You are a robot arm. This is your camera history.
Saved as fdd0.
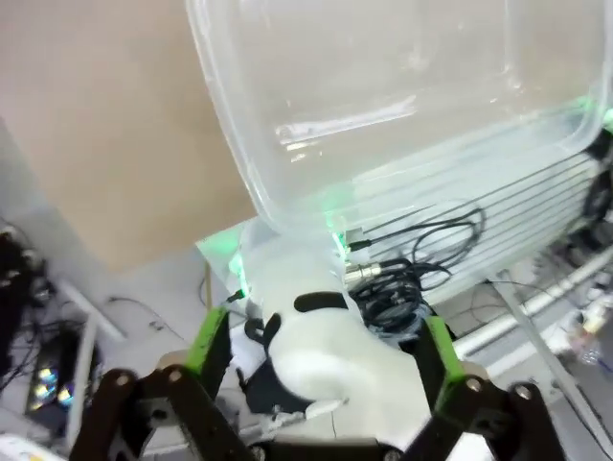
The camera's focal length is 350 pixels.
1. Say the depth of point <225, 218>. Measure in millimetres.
342
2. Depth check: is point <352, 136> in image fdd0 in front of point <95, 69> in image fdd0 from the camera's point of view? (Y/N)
N
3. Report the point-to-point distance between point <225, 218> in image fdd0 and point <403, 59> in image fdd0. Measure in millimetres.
242
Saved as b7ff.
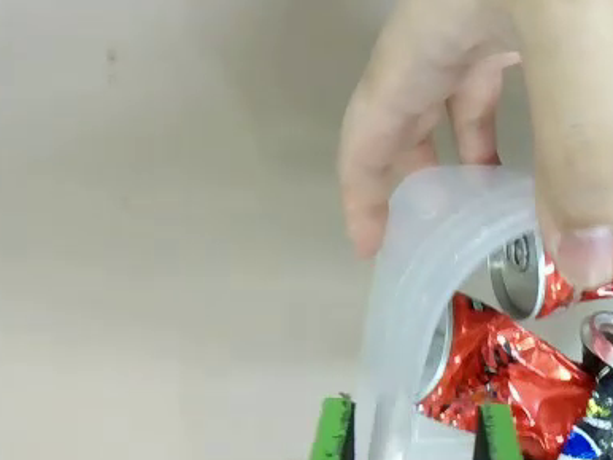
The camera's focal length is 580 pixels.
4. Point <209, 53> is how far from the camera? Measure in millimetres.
340
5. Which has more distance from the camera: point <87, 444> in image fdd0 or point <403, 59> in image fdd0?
point <403, 59> in image fdd0
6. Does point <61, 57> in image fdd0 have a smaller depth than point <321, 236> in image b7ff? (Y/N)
Y
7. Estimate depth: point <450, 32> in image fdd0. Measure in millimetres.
304
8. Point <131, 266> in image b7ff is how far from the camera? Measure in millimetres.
376
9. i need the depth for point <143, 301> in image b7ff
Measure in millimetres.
386
